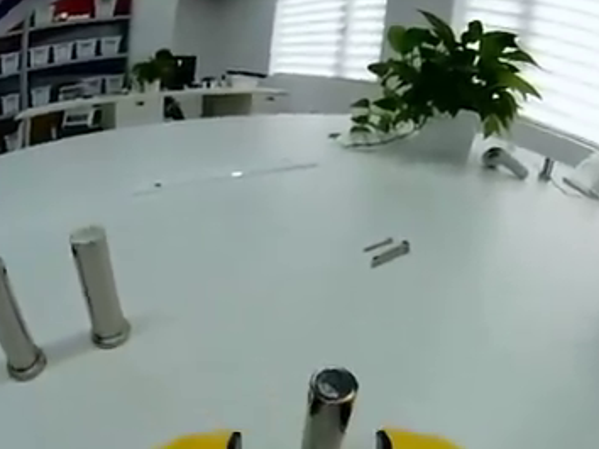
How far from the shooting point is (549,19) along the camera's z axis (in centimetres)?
163.5

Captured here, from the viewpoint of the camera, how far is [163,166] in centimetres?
50.6

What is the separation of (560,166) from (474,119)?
3.126 ft

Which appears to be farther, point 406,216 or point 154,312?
point 406,216

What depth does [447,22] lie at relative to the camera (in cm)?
223.8

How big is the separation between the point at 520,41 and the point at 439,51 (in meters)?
1.814

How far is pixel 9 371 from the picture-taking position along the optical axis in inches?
5.39

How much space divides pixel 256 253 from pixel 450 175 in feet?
1.604

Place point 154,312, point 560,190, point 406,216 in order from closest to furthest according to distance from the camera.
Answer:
point 154,312
point 406,216
point 560,190

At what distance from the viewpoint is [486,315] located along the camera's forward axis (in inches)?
8.99

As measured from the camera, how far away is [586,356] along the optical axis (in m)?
0.187

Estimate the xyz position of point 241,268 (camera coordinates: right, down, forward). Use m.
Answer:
(-0.043, 0.032, 0.260)

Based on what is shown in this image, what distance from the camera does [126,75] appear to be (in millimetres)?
4294

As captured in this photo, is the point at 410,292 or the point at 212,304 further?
the point at 410,292

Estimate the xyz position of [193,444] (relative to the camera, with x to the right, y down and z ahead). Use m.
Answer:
(-0.030, 0.060, 0.083)

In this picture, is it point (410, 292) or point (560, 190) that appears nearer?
point (410, 292)

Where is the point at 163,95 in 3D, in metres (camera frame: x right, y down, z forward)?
(-1.077, -1.061, 2.604)

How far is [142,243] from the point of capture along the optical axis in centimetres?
28.4

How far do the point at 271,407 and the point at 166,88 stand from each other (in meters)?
3.536

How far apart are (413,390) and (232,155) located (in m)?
0.498

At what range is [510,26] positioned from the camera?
1874 millimetres

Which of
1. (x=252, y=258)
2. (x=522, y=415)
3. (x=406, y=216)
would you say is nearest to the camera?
(x=522, y=415)

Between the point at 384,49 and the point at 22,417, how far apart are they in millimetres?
3233
